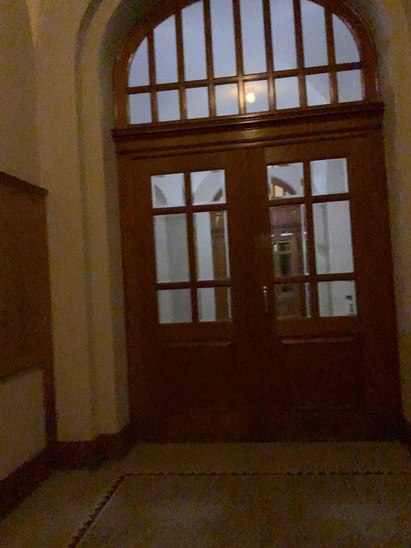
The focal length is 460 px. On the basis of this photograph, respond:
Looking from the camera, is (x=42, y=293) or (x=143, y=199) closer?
(x=42, y=293)

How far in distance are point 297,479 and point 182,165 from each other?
274cm

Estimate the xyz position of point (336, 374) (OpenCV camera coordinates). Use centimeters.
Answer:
(114, 92, 395)

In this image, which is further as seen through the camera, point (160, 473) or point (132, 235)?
point (132, 235)

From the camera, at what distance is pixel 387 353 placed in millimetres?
3879

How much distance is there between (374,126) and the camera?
3.90 metres

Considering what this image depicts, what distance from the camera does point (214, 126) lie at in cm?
409

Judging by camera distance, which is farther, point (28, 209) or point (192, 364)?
point (192, 364)

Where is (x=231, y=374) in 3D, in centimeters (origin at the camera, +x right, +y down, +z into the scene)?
(24, 95, 405)

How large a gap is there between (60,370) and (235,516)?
1741 mm

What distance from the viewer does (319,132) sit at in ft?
13.1

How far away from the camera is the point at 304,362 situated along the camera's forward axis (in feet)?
13.1

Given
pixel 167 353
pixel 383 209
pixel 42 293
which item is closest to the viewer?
pixel 42 293

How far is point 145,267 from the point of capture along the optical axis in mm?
4160

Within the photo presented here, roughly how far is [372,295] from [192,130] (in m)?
2.15

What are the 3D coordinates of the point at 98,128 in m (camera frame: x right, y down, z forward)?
(-0.93, -1.23, 4.00)

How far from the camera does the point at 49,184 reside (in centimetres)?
374

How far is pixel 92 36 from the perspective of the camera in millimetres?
3840

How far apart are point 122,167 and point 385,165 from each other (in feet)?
7.58

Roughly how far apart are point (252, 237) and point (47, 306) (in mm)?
1833

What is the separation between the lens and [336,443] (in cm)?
385

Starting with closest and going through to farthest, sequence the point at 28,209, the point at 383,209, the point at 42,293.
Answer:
the point at 28,209, the point at 42,293, the point at 383,209

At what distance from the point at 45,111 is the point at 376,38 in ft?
9.03
